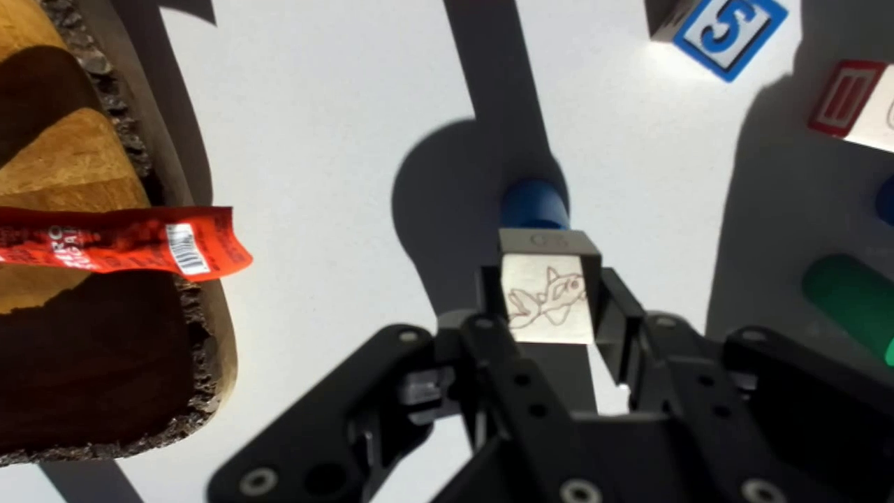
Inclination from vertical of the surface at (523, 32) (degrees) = 90
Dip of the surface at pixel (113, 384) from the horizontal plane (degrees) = 52
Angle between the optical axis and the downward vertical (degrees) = 24
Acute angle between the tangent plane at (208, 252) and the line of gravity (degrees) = 75
